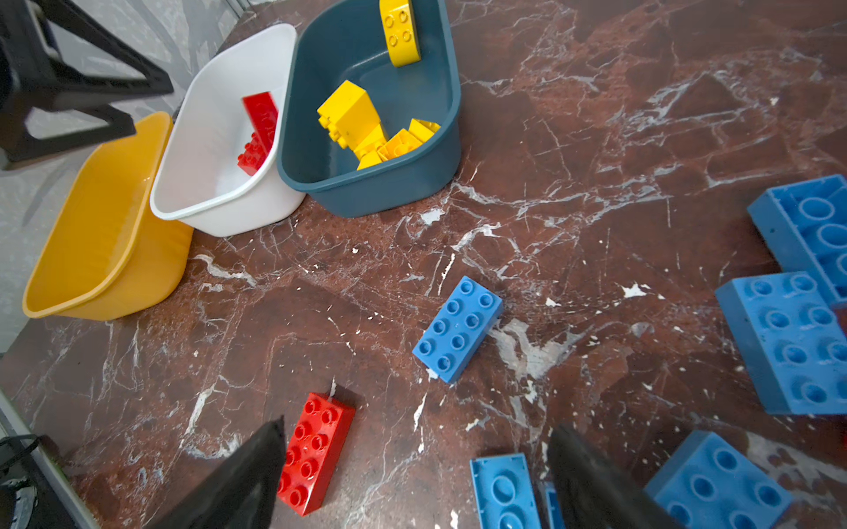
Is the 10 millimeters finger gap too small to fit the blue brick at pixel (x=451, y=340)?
yes
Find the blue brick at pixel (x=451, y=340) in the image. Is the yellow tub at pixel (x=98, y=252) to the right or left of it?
left
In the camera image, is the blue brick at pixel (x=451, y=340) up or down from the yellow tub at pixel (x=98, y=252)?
down
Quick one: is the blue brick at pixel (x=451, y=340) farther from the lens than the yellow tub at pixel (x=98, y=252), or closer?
closer
